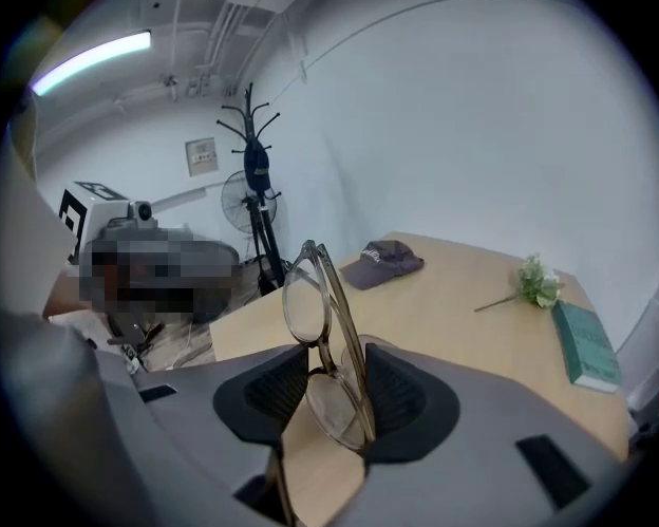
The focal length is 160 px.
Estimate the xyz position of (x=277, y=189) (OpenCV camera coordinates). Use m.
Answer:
(-0.717, -1.009, 2.040)

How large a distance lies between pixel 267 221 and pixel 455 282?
1.108m

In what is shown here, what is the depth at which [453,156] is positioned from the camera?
0.598m

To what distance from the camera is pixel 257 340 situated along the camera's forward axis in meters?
0.355

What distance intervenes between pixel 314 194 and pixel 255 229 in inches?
29.52

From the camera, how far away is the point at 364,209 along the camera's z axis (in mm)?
1155

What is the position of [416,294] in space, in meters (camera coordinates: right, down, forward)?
(0.254, 0.090, 0.430)

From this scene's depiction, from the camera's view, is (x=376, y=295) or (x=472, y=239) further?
(x=472, y=239)

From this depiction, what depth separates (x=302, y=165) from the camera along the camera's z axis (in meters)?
1.475

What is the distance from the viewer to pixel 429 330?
316mm

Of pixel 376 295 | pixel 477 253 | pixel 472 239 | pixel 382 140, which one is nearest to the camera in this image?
pixel 376 295

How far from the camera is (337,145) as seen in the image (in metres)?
1.086

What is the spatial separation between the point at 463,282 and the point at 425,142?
76.0 cm

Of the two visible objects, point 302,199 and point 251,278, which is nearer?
point 302,199

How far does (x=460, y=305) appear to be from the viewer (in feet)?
1.165

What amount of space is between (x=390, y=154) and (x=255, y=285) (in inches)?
89.41

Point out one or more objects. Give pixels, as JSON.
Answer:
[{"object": "glasses", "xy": [311, 311]}]

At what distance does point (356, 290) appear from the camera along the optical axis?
482 millimetres
